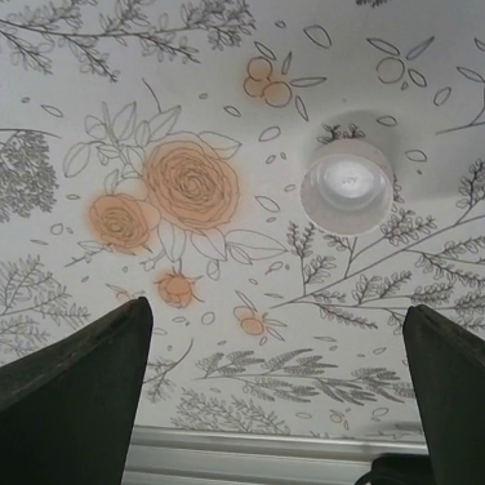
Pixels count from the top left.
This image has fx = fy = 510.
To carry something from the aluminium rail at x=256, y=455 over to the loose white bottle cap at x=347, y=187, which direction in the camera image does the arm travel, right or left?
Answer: right
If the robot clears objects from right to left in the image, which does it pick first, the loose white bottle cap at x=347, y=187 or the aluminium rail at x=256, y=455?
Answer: the loose white bottle cap
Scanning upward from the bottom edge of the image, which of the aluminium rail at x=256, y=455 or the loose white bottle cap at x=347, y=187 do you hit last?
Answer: the loose white bottle cap
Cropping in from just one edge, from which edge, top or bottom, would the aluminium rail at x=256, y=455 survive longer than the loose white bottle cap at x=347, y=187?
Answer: top
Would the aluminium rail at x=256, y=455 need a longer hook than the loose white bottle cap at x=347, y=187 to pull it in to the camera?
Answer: yes
